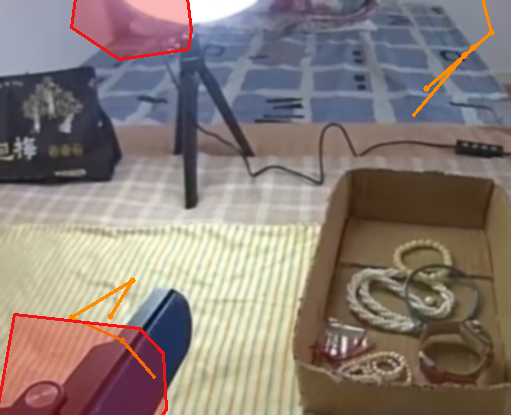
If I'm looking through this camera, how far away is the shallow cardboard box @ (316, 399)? Around 0.332 m.
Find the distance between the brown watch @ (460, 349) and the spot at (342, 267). About 0.144 m apart.
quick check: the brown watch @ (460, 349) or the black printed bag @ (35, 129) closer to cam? The brown watch is nearer.
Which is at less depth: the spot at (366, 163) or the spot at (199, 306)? Going with the spot at (199, 306).
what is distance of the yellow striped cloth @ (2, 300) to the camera 0.468 m.
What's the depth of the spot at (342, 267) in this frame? Estimated at 0.468 m.
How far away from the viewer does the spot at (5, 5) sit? I'd say 0.842 m.
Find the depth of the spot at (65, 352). I'd say 0.413 m.
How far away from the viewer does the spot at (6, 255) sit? About 0.529 m from the camera.
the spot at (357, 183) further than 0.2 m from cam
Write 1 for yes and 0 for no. 1
